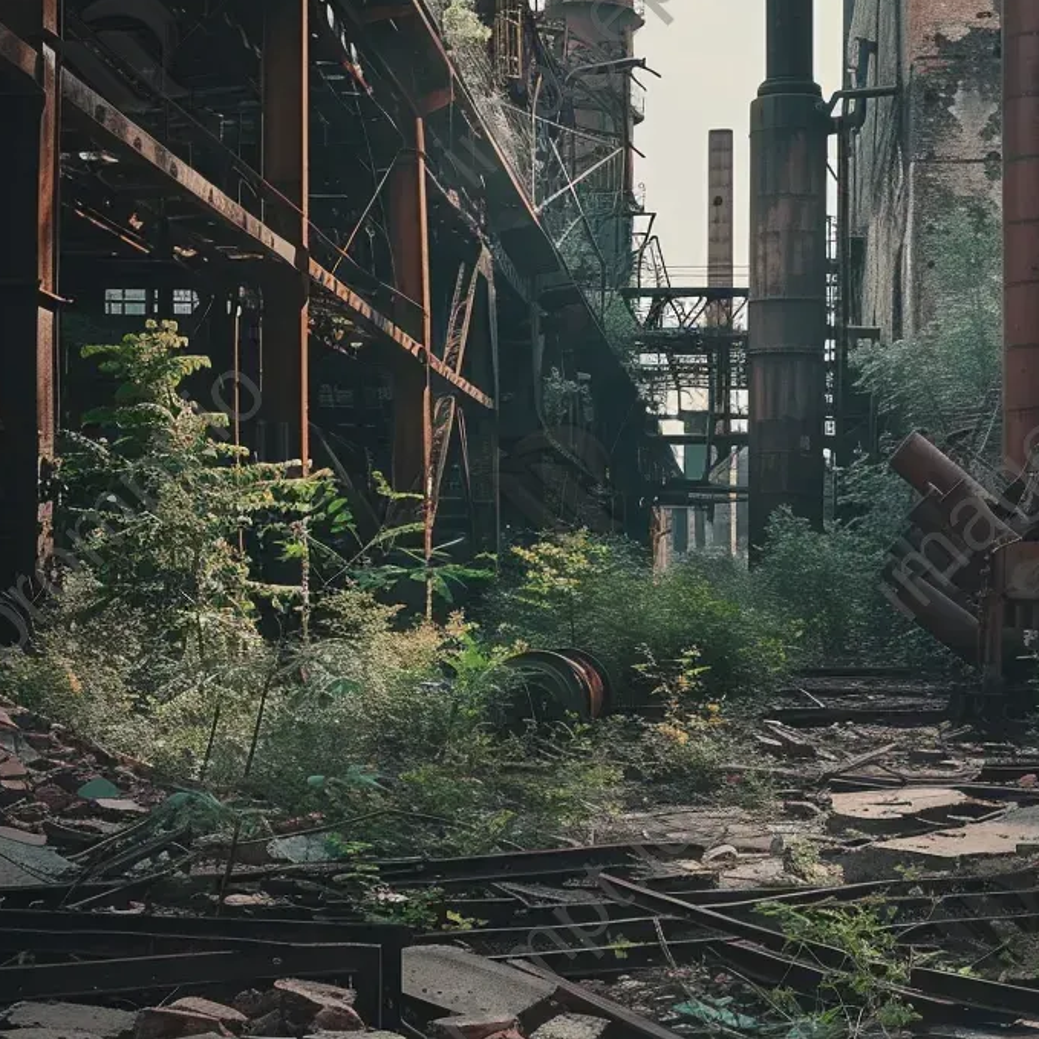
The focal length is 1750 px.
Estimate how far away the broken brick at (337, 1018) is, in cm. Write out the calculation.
Opposite edges: (311, 1023), (363, 1022)
True span ≈ 14.0 cm
Apparent span = √((363 − 311)² + (1023 − 1022)²) = 52 px
Depth = focal length × true span / apparent span = 1750 × 14.0 / 52 = 471.2 cm
